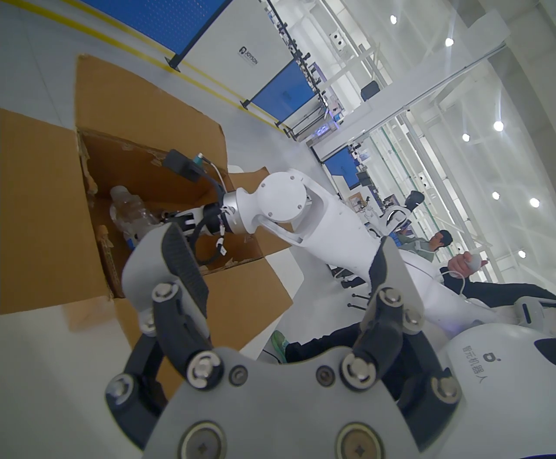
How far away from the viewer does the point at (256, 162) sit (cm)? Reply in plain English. The depth of the point at (256, 162) is 288.0 cm.
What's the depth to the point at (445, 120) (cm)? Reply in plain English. The distance from the camera to the point at (445, 120) is 453.0 cm.
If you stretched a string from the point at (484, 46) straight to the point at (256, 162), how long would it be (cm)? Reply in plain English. As the crow flies, the point at (484, 46) to the point at (256, 162) is 378.6 cm.
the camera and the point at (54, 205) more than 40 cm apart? no
